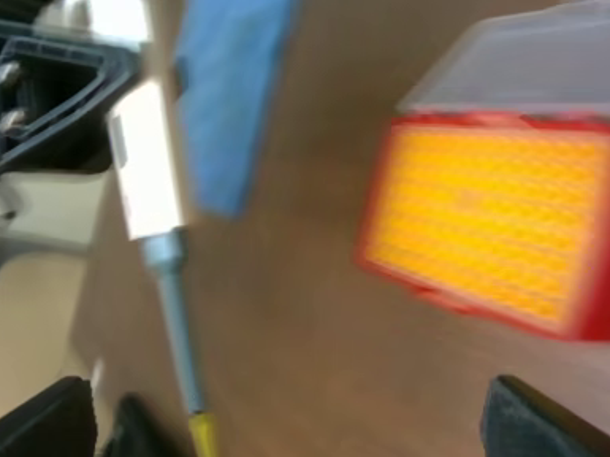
camera range to the pipette seen at column 156, row 172: 23 cm
the tip box seen at column 504, row 219 depth from viewpoint: 23 cm
sideways move to the pipette seen at column 156, row 172: 6 cm left
